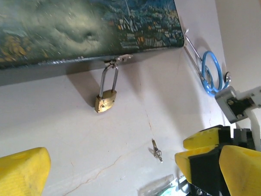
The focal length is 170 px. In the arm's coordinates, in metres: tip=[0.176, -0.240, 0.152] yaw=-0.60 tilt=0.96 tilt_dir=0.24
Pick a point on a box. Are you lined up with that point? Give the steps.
Box: at (80, 23)
Where the gripper would land if it went straight down: (50, 141)
Offset right in the picture: about -0.013 m, after correcting for the viewing angle (in raw pixels, the point is right of the landing spot)
Offset up in the picture: about 0.101 m
Picture right, in the arm's axes = (cos(yaw), sin(yaw)) = (cos(-0.60), sin(-0.60)) = (0.825, -0.565)
Picture up, in the arm's axes = (-sin(yaw), cos(yaw)) = (0.565, 0.825)
Move = offset right * picture right + offset up * picture up = -0.013 * (0.825, -0.565) + 0.101 * (0.565, 0.825) = (0.046, 0.091) m
New position = tip + move = (0.176, -0.240) + (0.046, 0.091) = (0.222, -0.149) m
Distance to move = sqrt(0.046^2 + 0.091^2) = 0.102 m
Lined up (within 0.02 m)? 0.102 >= 0.02, so no
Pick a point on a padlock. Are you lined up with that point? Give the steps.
Padlock: at (106, 98)
Where the gripper would land if it went straight down: (50, 141)
Offset right in the picture: about 0.057 m
Offset up in the picture: about 0.053 m
Picture right, in the arm's axes = (cos(yaw), sin(yaw)) = (cos(-0.60), sin(-0.60)) = (0.825, -0.565)
Picture up, in the arm's axes = (-sin(yaw), cos(yaw)) = (0.565, 0.825)
Move = offset right * picture right + offset up * picture up = 0.057 * (0.825, -0.565) + 0.053 * (0.565, 0.825) = (0.077, 0.012) m
New position = tip + move = (0.176, -0.240) + (0.077, 0.012) = (0.253, -0.228) m
Distance to move = sqrt(0.077^2 + 0.012^2) = 0.078 m
Lined up (within 0.02 m)? 0.078 >= 0.02, so no
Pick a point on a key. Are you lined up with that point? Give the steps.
Key: at (156, 150)
Where the gripper would land if it went straight down: (50, 141)
Offset right in the picture: about 0.183 m
Offset up in the picture: about -0.024 m
Picture right, in the arm's axes = (cos(yaw), sin(yaw)) = (cos(-0.60), sin(-0.60)) = (0.825, -0.565)
Picture up, in the arm's axes = (-sin(yaw), cos(yaw)) = (0.565, 0.825)
Move = offset right * picture right + offset up * picture up = 0.183 * (0.825, -0.565) + (-0.024) * (0.565, 0.825) = (0.137, -0.123) m
New position = tip + move = (0.176, -0.240) + (0.137, -0.123) = (0.313, -0.363) m
Distance to move = sqrt(0.137^2 + (-0.123)^2) = 0.184 m
Lined up (within 0.02 m)? 0.184 >= 0.02, so no
